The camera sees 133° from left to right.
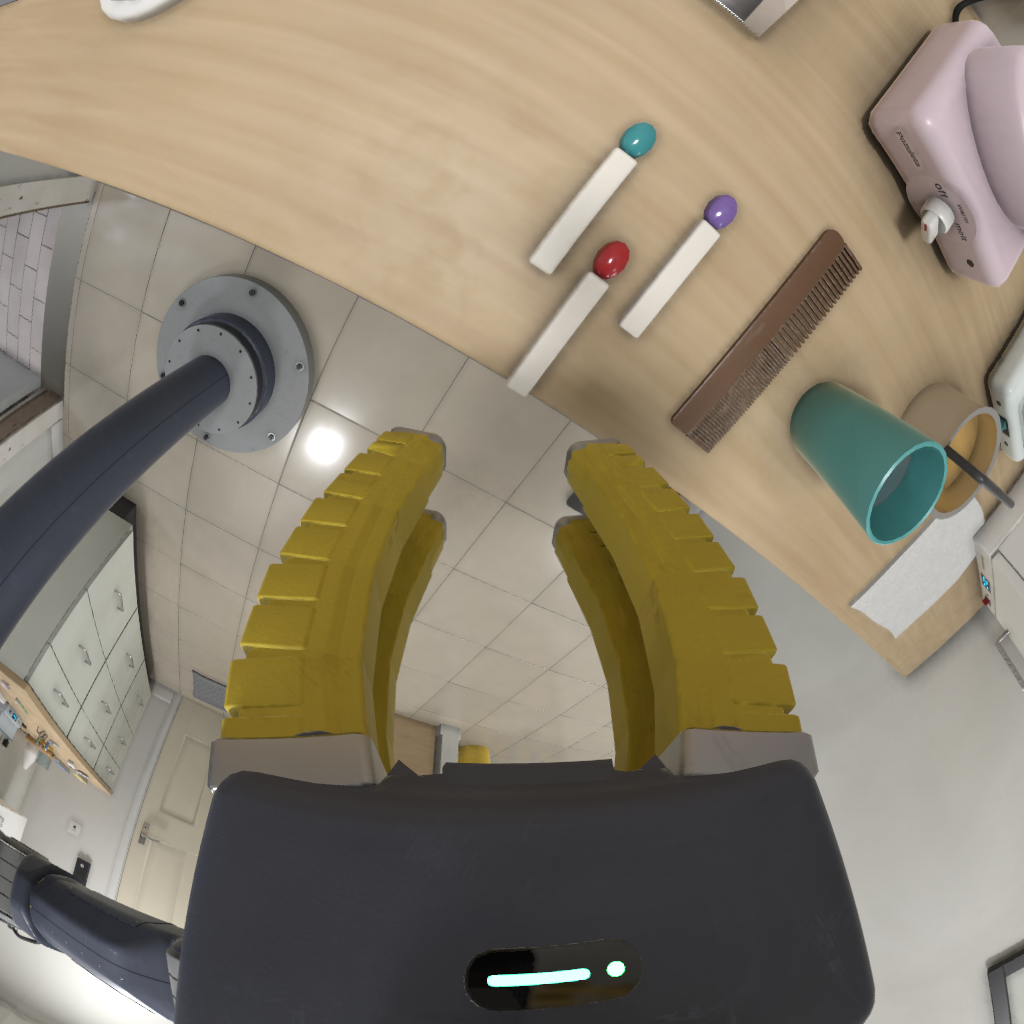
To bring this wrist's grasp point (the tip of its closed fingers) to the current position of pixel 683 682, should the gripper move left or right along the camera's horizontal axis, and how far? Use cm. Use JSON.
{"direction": "right", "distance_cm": 3.2}

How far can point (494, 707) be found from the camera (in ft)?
6.918

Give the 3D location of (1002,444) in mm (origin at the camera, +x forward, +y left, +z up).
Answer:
(252, -519, 71)

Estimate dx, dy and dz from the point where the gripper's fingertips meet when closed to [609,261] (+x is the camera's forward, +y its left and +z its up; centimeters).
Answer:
(5.2, -5.3, 12.5)

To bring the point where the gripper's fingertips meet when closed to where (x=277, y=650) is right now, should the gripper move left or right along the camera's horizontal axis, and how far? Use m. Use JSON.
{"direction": "left", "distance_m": 0.037}

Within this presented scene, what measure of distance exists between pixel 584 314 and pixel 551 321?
1.8 centimetres

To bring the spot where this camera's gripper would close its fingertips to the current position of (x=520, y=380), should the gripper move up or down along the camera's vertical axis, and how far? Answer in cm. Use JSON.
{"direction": "up", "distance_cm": 6.9}

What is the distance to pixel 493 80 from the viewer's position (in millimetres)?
145

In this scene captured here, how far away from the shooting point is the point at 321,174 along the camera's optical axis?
0.169 metres

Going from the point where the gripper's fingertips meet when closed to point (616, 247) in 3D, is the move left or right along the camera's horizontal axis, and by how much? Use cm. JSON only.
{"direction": "right", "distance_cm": 5.7}

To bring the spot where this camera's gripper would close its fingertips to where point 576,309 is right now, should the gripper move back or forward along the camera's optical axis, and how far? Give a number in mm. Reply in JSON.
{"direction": "forward", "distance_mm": 68}

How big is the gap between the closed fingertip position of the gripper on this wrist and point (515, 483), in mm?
1182

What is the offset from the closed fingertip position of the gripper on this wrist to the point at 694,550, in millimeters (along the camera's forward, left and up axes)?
(-51, -45, -13)

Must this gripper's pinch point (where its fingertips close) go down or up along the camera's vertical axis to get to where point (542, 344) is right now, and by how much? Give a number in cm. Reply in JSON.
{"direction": "up", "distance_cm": 8.6}

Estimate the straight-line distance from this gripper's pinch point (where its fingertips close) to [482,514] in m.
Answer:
1.247

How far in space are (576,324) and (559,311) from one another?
1.2 cm

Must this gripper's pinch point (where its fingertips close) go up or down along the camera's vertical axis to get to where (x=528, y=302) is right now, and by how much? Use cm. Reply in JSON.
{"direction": "up", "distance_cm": 10.9}

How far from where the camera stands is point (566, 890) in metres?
0.037

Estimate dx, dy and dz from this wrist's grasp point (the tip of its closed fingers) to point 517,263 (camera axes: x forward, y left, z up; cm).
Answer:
(6.0, -0.6, 12.6)

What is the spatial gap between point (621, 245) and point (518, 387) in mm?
98
